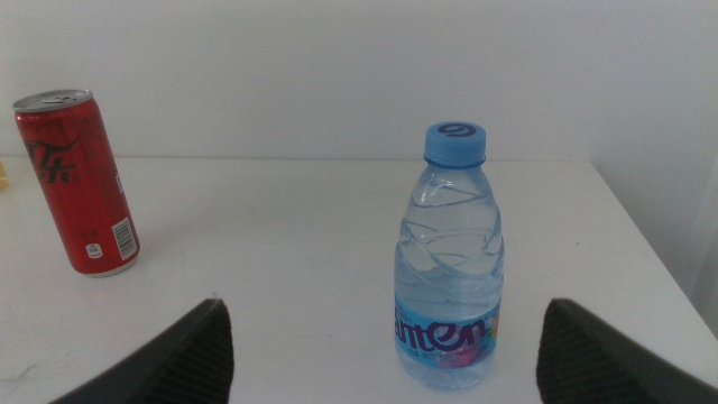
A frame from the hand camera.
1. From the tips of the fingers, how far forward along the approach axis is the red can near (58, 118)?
0.266 meters.
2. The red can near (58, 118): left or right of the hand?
Left.
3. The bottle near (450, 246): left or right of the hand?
Right.
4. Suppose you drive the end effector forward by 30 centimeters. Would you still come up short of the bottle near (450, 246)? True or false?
False.
